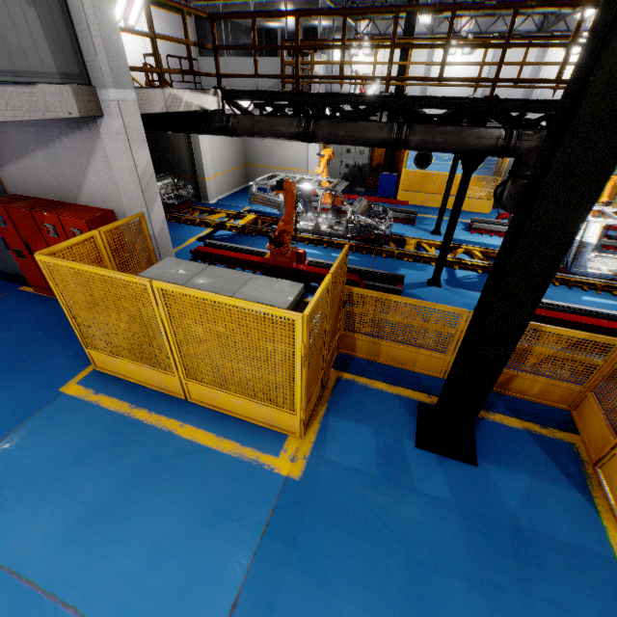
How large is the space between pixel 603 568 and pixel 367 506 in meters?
2.57

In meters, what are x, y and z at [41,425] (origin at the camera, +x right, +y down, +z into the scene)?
(-4.00, 1.76, 4.63)

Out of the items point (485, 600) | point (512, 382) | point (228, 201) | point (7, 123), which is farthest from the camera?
point (228, 201)

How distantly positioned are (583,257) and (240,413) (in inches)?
357

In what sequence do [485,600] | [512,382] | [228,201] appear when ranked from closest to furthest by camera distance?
[485,600] → [512,382] → [228,201]

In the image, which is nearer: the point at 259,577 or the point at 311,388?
the point at 259,577

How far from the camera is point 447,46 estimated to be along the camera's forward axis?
5762 mm

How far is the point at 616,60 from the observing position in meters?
2.03

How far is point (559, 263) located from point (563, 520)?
128 inches

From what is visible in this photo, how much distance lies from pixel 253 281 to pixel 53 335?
5.17 metres

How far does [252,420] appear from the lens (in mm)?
4734

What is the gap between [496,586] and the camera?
3238mm

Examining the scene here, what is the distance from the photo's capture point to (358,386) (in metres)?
5.41

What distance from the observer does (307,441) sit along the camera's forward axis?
454 cm

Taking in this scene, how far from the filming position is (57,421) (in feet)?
15.4

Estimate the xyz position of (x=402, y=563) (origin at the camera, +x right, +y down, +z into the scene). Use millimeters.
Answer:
(1030, 2793, 3379)

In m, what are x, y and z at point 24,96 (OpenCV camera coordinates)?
(-3.68, -2.74, 4.00)

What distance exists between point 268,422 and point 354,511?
164 centimetres

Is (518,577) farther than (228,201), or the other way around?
(228,201)

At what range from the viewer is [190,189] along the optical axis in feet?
41.3

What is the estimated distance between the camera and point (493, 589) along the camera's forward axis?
3219 millimetres

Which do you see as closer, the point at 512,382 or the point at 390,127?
the point at 512,382

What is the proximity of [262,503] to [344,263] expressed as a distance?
352 centimetres
